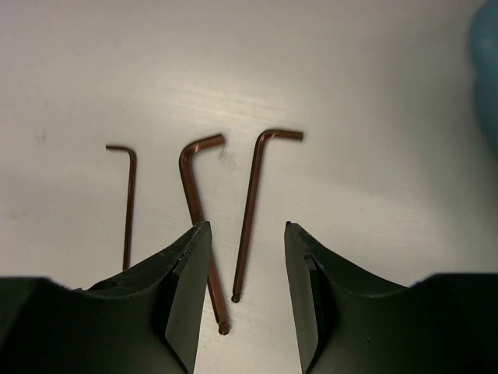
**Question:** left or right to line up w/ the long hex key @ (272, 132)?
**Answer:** Right.

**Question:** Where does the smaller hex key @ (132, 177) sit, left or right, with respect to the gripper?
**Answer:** Left.

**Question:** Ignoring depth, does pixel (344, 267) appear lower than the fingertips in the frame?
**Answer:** Yes.

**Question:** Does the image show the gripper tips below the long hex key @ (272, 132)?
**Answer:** Yes.

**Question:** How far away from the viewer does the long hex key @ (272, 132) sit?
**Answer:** 271 millimeters.

